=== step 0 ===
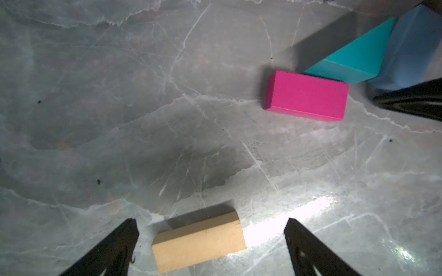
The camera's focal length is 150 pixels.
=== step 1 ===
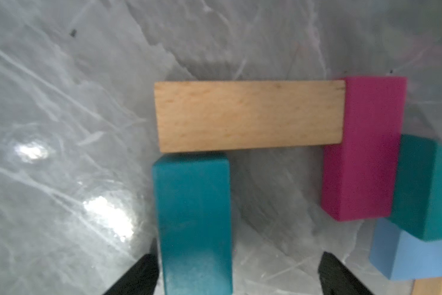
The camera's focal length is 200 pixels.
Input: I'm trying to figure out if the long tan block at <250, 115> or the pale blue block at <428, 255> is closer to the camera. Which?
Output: long tan block
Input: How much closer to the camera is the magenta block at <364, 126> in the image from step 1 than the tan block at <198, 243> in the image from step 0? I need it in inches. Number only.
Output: 1.9
